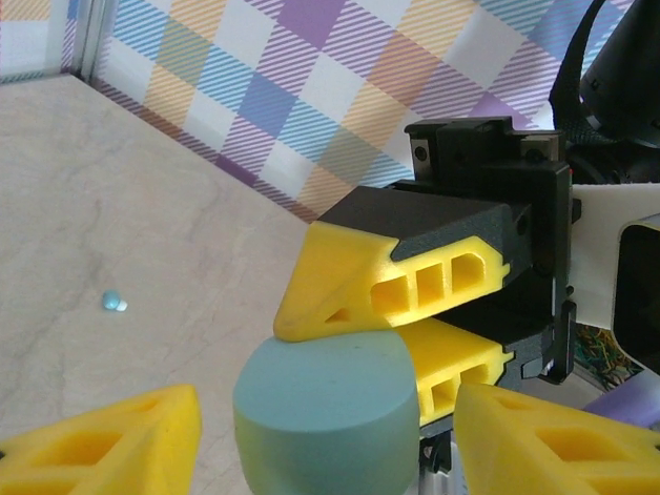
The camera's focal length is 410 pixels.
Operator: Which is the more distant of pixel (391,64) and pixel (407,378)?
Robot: pixel (391,64)
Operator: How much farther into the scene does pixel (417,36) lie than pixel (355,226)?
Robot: around 53.5 cm
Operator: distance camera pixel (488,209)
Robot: around 11.1 cm
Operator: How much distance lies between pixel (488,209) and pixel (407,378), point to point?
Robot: around 5.2 cm
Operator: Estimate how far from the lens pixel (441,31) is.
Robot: around 64.0 cm
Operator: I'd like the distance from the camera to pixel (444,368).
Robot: around 12.2 cm
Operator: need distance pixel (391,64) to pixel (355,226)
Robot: around 64.1 cm
